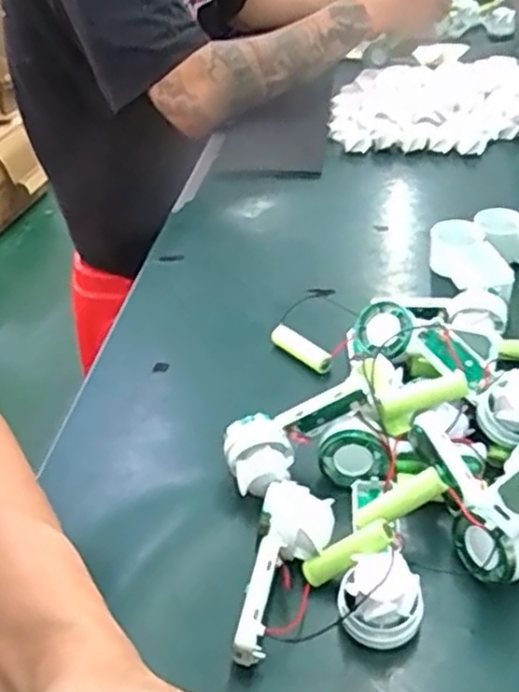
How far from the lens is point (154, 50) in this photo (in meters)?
0.88

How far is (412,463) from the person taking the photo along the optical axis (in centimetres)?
42.8

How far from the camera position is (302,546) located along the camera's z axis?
387mm

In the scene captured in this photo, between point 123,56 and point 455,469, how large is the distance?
0.70 metres

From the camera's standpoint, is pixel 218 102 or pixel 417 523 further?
pixel 218 102

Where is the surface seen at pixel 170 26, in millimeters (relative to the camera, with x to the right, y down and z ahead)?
(-104, -373, 863)

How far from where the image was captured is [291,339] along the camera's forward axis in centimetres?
53.9

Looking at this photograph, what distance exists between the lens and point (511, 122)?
2.790ft

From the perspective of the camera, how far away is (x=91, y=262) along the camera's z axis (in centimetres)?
123.8

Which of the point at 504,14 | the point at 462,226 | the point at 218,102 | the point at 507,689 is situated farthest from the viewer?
the point at 504,14

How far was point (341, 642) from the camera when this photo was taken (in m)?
0.36

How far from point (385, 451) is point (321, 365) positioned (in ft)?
0.37

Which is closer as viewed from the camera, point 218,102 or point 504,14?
point 218,102

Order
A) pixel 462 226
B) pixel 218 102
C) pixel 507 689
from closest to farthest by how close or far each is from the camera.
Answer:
pixel 507 689 < pixel 462 226 < pixel 218 102

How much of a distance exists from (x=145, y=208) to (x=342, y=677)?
34.81 inches

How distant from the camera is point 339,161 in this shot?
84.4 centimetres

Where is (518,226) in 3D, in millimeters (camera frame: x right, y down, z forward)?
(221, -102, 624)

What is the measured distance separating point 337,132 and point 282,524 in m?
0.62

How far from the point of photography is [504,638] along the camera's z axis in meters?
0.36

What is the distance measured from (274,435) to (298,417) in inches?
0.69

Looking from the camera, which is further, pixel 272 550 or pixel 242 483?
pixel 242 483

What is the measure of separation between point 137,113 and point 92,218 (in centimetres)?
19.9

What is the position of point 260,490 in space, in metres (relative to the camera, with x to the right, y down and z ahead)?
(0.001, 0.082, 0.417)
